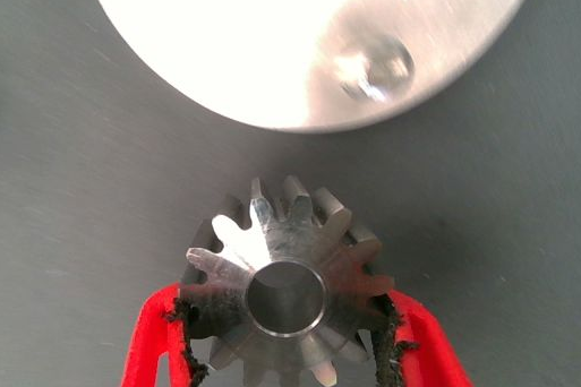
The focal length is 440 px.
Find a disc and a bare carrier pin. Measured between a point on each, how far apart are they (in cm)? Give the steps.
Disc: pixel (207, 42), depth ≈ 13.5 cm
Bare carrier pin: pixel (374, 69), depth ≈ 13.5 cm
Difference in the image plane ≈ 5.2 cm
Depth difference = 13.5 - 13.5 = 0.0 cm
Total distance = √(difference in the image plane² + depth difference²) = √(5.2² + 0.0²) = 5.2 cm
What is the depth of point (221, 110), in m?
0.14
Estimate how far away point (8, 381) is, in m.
0.18
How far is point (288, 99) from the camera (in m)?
0.14
